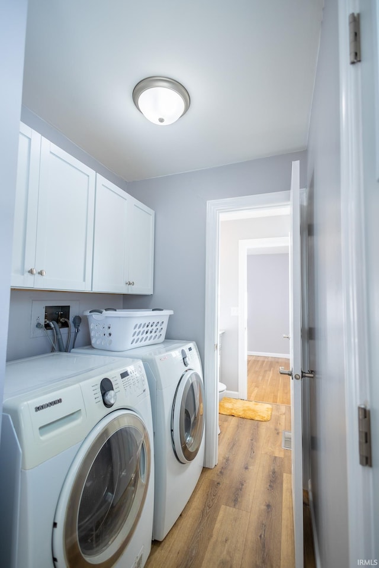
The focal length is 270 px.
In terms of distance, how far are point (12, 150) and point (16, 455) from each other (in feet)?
2.80

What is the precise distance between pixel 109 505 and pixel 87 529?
12 centimetres

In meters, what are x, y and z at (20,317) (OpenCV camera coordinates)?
(-0.98, 0.19, 1.58)

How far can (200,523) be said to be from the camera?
160cm

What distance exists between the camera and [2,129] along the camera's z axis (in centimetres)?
73

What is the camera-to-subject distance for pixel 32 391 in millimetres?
929

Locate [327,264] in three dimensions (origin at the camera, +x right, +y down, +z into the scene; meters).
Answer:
(0.51, -0.07, 1.00)

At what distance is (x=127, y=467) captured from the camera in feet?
3.82

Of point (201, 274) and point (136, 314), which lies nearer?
point (136, 314)

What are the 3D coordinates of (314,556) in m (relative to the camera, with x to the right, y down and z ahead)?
(0.65, 1.41, 1.42)

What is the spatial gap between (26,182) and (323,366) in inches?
60.9

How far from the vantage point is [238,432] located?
266 cm

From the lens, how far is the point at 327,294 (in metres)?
1.01

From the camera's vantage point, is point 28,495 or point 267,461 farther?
point 267,461

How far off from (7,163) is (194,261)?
1.65 metres

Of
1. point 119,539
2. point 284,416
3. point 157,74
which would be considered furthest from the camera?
point 284,416

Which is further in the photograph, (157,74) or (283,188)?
(283,188)

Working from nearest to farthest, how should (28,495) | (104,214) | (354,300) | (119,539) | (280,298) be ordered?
(354,300)
(28,495)
(119,539)
(104,214)
(280,298)

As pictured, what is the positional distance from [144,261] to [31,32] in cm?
148

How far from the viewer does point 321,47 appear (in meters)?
1.15

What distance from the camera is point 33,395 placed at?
2.91 ft

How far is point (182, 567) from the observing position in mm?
1328

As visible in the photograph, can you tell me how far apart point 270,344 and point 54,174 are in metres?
5.76
